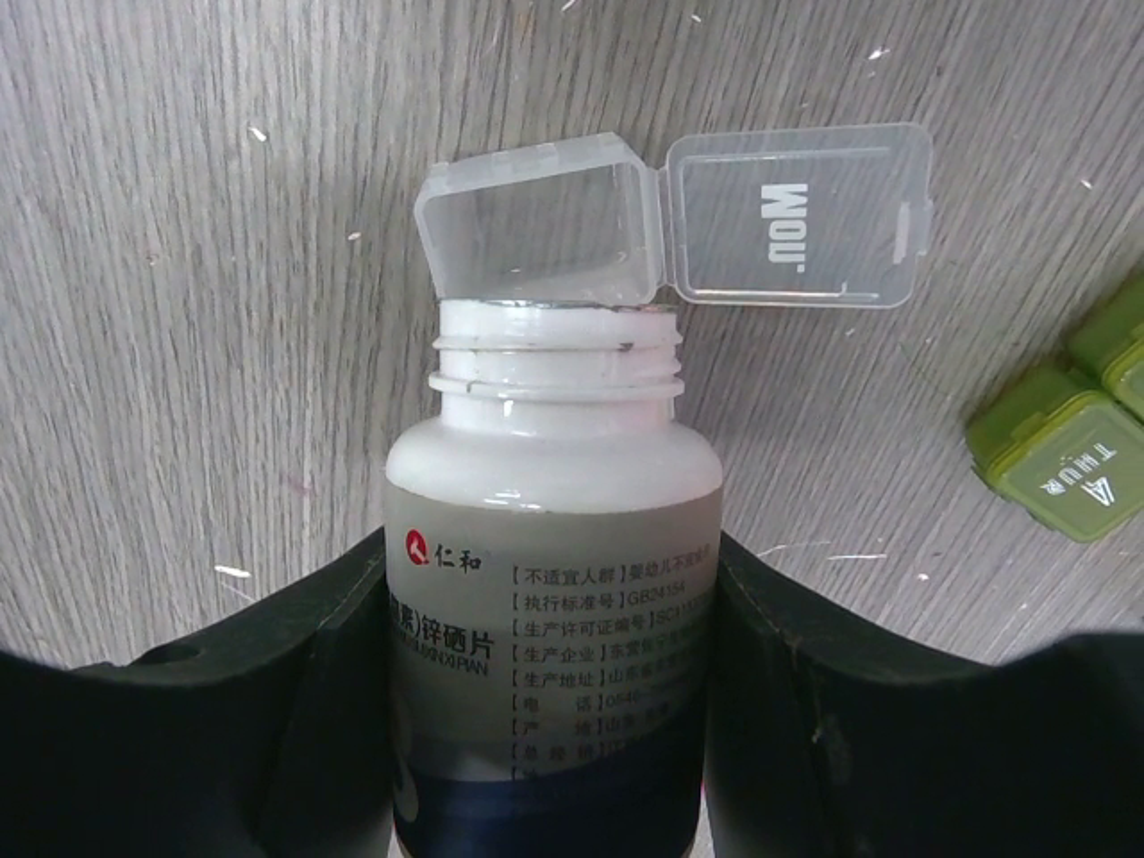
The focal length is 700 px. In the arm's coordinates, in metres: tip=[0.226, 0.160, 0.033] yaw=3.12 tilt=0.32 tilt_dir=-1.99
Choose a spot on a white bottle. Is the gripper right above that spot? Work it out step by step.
White bottle: at (555, 504)
Spot straight below the gripper: (552, 521)
Error right in the picture ≈ -0.005 m
Error up in the picture ≈ 0.044 m
Picture right, in the arm's axes = (cos(yaw), sin(yaw)) = (cos(3.12), sin(3.12)) = (-1.000, 0.022)
Picture up, in the arm's axes = (-sin(yaw), cos(yaw)) = (-0.022, -1.000)
Move = error right × picture right + error up × picture up = -0.005 × (-1.000, 0.022) + 0.044 × (-0.022, -1.000) = (0.004, -0.044) m
Target = tip + move = (0.226, 0.160) + (0.004, -0.044) = (0.230, 0.116) m
Distance to move = √(0.004² + (-0.044)²) = 0.044 m
Lined up (within 0.02 m)? 0.044 ≥ 0.02, so no
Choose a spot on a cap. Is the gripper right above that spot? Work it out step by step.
Cap: at (773, 218)
Spot straight below the gripper: (552, 521)
Error right in the picture ≈ 0.035 m
Error up in the picture ≈ 0.065 m
Picture right, in the arm's axes = (cos(yaw), sin(yaw)) = (cos(3.12), sin(3.12)) = (-1.000, 0.022)
Picture up, in the arm's axes = (-sin(yaw), cos(yaw)) = (-0.022, -1.000)
Move = error right × picture right + error up × picture up = 0.035 × (-1.000, 0.022) + 0.065 × (-0.022, -1.000) = (-0.036, -0.064) m
Target = tip + move = (0.226, 0.160) + (-0.036, -0.064) = (0.190, 0.096) m
Distance to move = √((-0.036)² + (-0.064)²) = 0.073 m
Lined up (within 0.02 m)? 0.073 ≥ 0.02, so no
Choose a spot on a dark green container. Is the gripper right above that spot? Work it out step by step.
Dark green container: at (1055, 445)
Spot straight below the gripper: (552, 521)
Error right in the picture ≈ 0.108 m
Error up in the picture ≈ 0.013 m
Picture right, in the arm's axes = (cos(yaw), sin(yaw)) = (cos(3.12), sin(3.12)) = (-1.000, 0.022)
Picture up, in the arm's axes = (-sin(yaw), cos(yaw)) = (-0.022, -1.000)
Move = error right × picture right + error up × picture up = 0.108 × (-1.000, 0.022) + 0.013 × (-0.022, -1.000) = (-0.108, -0.011) m
Target = tip + move = (0.226, 0.160) + (-0.108, -0.011) = (0.118, 0.149) m
Distance to move = √((-0.108)² + (-0.011)²) = 0.109 m
Lined up (within 0.02 m)? 0.109 ≥ 0.02, so no
